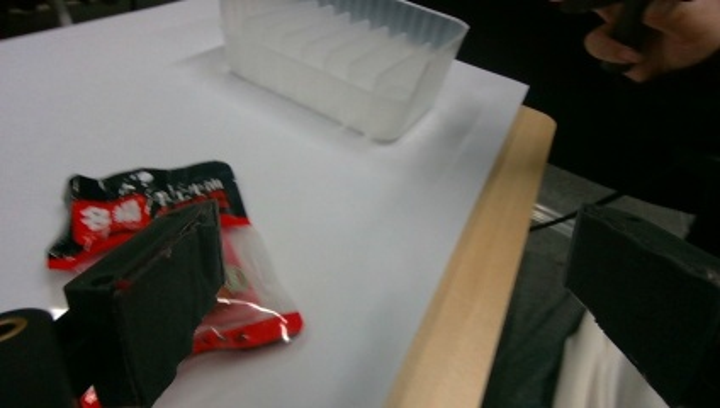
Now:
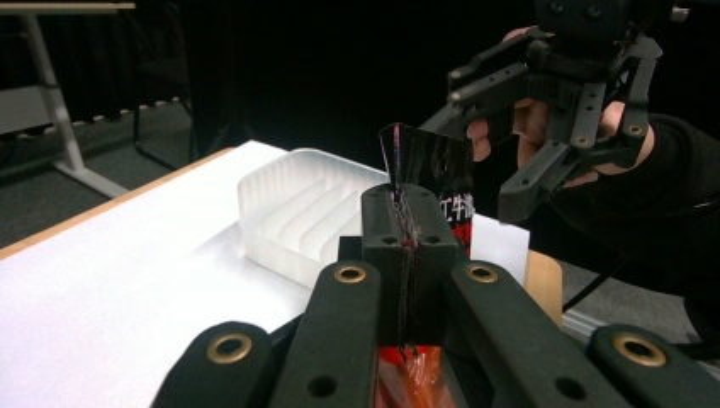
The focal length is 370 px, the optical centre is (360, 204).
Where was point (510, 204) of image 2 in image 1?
moved
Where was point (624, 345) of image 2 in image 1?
on the gripper
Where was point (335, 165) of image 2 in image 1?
out of view
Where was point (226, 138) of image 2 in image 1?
hidden
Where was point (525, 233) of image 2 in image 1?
[524, 87]
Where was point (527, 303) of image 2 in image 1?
on the gripper
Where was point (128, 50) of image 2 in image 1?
out of view
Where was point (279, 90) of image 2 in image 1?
out of view
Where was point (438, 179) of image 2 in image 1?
moved
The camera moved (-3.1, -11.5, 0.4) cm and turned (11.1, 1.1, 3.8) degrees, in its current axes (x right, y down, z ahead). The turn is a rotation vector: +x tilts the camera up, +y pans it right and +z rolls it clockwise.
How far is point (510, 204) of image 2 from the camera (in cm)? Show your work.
In image 1: it moved, so can't triangulate
Depth ≈ 16.2 cm
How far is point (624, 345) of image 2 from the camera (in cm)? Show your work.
In image 1: it moves with the camera, so can't triangulate
Depth ≈ 5.5 cm
